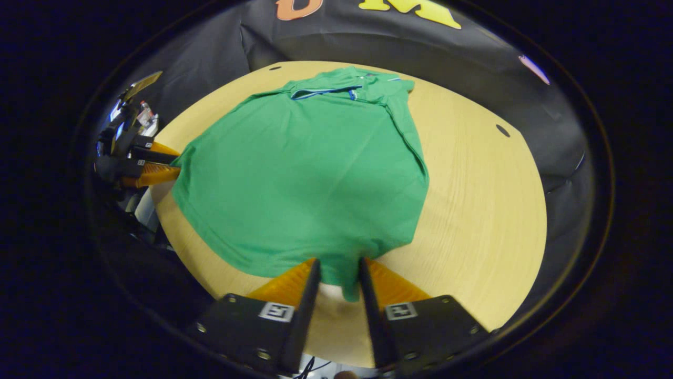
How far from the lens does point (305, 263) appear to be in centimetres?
12.6

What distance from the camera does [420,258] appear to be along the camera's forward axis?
0.13m

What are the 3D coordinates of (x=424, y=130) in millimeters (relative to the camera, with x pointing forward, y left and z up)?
(221, -136, 112)

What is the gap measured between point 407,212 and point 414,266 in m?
0.06

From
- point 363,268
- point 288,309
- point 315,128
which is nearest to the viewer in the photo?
point 288,309

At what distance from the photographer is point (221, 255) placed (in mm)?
135

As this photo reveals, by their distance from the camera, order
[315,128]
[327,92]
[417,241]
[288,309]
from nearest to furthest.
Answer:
[288,309] → [417,241] → [315,128] → [327,92]

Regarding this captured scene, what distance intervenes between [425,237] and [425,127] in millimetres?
196

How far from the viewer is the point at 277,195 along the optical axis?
167 millimetres

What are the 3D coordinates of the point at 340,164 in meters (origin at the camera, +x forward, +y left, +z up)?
(0.184, -0.004, 0.037)

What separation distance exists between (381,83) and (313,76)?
0.20 meters

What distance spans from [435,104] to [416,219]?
318 mm

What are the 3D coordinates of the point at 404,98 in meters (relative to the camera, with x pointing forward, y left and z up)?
(0.260, -0.131, 0.210)

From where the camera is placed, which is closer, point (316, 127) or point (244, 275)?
point (244, 275)

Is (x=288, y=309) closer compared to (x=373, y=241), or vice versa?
(x=288, y=309)

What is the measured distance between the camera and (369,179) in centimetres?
17.3

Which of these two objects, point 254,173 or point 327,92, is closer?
point 254,173

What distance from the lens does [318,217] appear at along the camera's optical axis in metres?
0.15

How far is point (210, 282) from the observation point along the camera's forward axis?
119 mm

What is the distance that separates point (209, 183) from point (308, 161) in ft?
0.46

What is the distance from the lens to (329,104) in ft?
0.81

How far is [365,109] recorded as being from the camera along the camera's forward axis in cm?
24.1

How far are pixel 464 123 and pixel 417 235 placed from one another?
0.30m
